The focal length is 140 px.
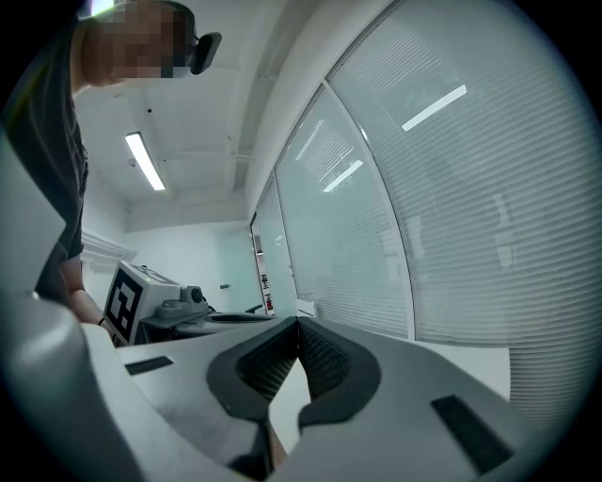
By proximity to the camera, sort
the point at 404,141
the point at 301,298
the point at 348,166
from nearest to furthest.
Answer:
the point at 404,141 < the point at 348,166 < the point at 301,298

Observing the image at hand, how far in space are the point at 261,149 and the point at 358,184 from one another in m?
1.949

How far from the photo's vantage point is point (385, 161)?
0.506 m

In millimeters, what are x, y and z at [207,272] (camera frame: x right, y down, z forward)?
(-1921, 590, 2575)

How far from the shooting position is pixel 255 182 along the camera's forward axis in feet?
7.553

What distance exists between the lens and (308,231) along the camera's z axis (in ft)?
3.512

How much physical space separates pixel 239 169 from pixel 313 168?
2.590 meters

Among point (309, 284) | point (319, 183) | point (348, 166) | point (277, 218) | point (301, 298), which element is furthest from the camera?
point (277, 218)

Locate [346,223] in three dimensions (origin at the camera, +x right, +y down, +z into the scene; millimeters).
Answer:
(242, -107, 736)

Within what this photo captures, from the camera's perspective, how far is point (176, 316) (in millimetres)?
111

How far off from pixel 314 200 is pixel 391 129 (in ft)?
2.046

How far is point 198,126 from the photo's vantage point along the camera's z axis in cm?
150.4

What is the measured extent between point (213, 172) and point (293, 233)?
2.660 meters

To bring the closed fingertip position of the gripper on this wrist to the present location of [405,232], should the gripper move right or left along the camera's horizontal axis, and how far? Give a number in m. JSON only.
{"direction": "right", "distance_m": 0.413}

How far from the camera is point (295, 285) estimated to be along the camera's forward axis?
4.435 ft

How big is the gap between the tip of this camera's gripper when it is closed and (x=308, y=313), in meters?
1.165

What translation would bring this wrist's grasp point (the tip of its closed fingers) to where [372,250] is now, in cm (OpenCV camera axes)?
(33.4, -2.0, 50.4)

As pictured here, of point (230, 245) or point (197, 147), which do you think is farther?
point (230, 245)

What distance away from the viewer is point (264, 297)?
2.958 metres

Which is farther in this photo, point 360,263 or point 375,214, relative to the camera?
point 360,263

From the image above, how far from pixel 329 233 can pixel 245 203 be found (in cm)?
304.4

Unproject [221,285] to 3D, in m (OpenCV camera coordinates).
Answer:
(-1.627, 0.857, 2.619)

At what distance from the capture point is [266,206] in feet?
6.336

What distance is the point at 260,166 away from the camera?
200.6cm

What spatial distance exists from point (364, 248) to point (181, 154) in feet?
9.168

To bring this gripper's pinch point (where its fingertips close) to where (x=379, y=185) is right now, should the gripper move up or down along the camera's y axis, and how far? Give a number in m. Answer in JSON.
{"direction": "up", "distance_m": 0.299}

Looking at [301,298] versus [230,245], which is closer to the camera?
[301,298]
